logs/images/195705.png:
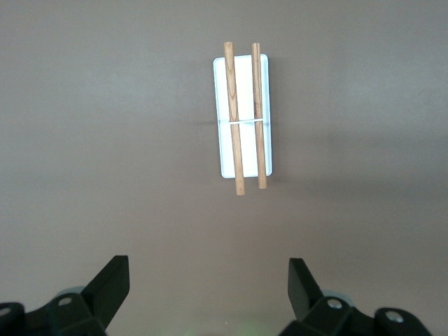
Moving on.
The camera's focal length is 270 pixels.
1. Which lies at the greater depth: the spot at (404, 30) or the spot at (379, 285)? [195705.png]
The spot at (379, 285).
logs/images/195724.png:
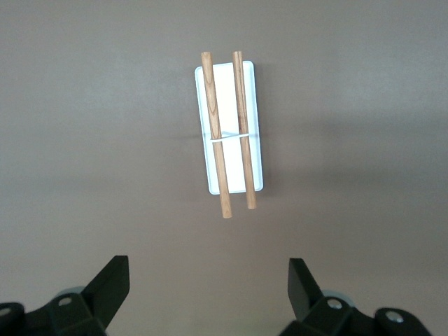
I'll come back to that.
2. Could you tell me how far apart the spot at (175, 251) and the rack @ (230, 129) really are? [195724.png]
283 mm.
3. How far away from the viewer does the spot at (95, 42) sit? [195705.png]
542 mm.
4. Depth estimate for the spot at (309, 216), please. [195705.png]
596 mm.
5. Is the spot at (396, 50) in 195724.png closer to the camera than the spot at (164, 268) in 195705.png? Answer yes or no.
Yes.
